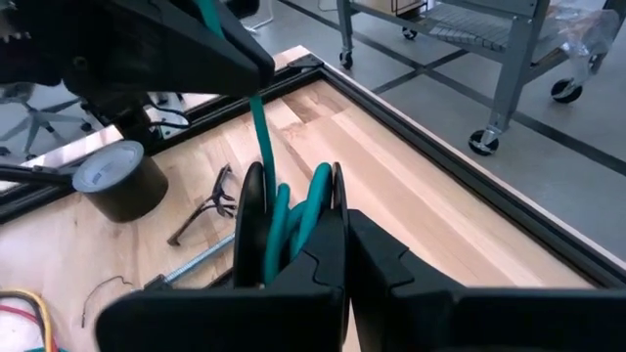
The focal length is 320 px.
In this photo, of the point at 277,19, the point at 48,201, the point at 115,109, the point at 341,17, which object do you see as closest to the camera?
the point at 115,109

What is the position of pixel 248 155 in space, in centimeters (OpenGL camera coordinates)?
(-10.6, 2.9, -53.0)

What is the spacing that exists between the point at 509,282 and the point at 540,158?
4.401 feet

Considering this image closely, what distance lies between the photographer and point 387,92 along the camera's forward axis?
77.80 inches

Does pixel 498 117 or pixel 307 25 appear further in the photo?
pixel 307 25

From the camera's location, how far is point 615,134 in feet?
4.54

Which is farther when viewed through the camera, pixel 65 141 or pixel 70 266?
pixel 65 141

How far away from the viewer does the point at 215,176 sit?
51.1 cm

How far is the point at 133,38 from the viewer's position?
0.12 metres

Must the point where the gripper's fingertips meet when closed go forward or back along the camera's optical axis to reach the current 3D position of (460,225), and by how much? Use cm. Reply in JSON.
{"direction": "forward", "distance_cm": 25.2}

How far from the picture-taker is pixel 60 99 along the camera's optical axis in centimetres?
251.1

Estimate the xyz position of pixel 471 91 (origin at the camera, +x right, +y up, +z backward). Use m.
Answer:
(0.922, 0.472, -1.810)

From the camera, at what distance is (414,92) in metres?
1.92

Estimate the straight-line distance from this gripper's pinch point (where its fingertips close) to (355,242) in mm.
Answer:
27

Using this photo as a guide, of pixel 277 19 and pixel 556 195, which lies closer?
pixel 556 195

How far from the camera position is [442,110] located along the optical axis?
5.709 feet

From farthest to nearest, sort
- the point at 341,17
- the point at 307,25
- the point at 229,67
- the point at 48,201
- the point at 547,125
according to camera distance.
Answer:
the point at 307,25
the point at 341,17
the point at 547,125
the point at 48,201
the point at 229,67

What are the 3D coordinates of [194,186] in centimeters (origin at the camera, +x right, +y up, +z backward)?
(-18.8, -2.1, -50.4)

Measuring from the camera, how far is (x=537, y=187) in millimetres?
1274

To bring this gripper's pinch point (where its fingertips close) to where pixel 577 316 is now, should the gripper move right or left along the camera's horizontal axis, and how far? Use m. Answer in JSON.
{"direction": "right", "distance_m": 0.018}

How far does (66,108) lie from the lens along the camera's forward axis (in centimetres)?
248.1

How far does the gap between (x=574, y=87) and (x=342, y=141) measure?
162.1 cm

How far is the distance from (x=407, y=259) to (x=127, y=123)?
58.6 cm

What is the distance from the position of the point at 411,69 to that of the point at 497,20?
2.736ft

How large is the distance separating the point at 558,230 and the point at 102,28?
0.40 m

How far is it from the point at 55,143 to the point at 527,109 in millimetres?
3039

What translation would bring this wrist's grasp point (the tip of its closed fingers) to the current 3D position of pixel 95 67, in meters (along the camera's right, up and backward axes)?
(-0.099, 0.061, -0.018)
